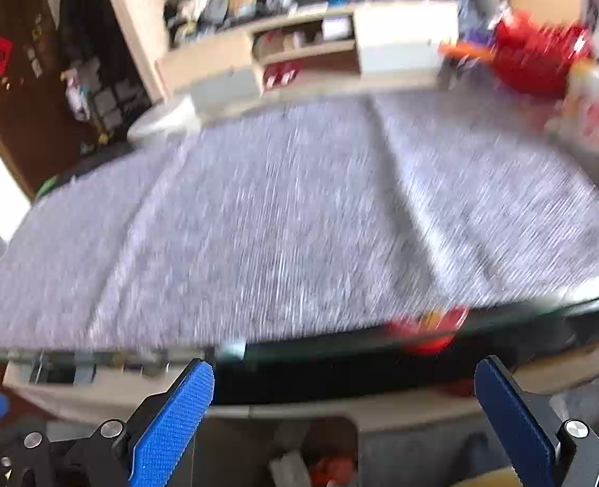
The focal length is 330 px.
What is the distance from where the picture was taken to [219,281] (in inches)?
10.26

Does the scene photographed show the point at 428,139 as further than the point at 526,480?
Yes

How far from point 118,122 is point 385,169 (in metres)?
2.27

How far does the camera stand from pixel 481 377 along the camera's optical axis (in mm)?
92

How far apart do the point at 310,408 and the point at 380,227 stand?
226 millimetres

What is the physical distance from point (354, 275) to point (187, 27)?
184.3cm

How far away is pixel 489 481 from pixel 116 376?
51.6 cm

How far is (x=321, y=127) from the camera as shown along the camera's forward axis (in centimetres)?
41.3

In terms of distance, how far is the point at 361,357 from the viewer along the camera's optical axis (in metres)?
0.36

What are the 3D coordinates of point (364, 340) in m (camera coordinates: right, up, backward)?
(0.041, -0.062, -0.196)

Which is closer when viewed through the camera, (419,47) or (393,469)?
(393,469)

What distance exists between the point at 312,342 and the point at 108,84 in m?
2.33

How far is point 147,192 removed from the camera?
412mm

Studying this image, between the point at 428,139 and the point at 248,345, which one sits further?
the point at 428,139

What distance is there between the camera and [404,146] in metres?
0.33

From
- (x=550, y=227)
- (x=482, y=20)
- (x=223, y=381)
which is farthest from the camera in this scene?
(x=482, y=20)

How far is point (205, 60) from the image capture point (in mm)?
1401

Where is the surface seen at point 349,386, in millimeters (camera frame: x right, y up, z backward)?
(55, -163, -342)

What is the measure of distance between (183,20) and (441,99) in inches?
66.46

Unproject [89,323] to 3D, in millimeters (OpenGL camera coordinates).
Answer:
(-212, -73, -267)

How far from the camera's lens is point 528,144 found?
0.984ft

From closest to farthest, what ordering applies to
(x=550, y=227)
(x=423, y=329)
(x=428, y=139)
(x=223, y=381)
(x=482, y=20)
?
(x=423, y=329), (x=550, y=227), (x=428, y=139), (x=223, y=381), (x=482, y=20)

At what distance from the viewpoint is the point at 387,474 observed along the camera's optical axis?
0.41 metres
